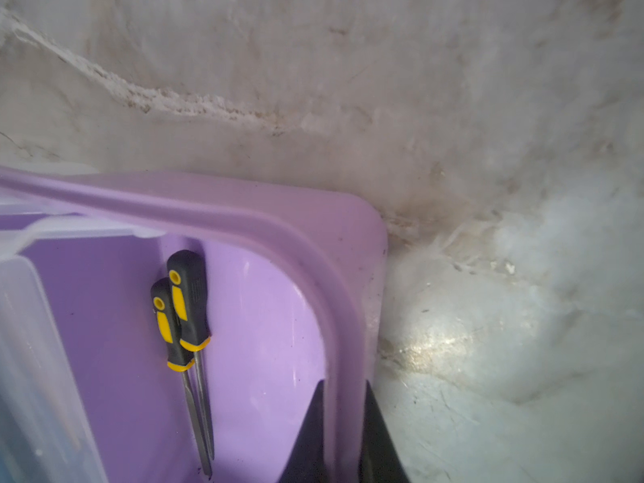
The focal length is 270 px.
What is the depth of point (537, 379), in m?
0.120
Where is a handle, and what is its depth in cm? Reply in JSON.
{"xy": [186, 267], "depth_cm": 14.8}
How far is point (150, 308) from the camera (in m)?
0.168
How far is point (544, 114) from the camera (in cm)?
9.3
